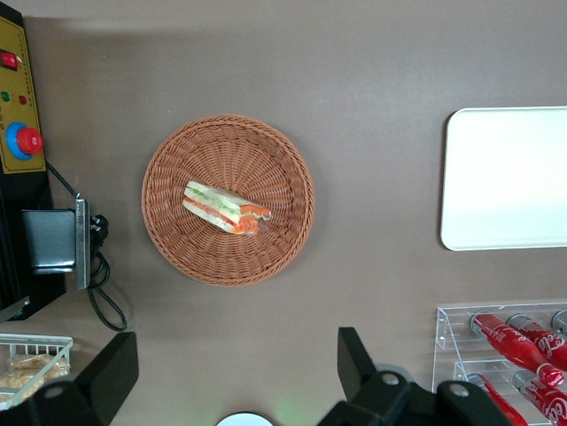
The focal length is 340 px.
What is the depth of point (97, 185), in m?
0.624
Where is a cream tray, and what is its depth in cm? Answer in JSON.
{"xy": [509, 177], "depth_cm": 64.6}
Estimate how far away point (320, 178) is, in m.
0.637
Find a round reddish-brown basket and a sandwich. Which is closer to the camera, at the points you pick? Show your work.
Round reddish-brown basket: pixel (178, 169), depth ≈ 60.4 cm
Sandwich: pixel (223, 209), depth ≈ 52.0 cm
Comparison: 52.0 < 60.4
Closer to the camera: sandwich
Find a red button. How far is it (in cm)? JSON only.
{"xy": [26, 141], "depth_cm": 53.7}
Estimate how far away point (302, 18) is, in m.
0.587
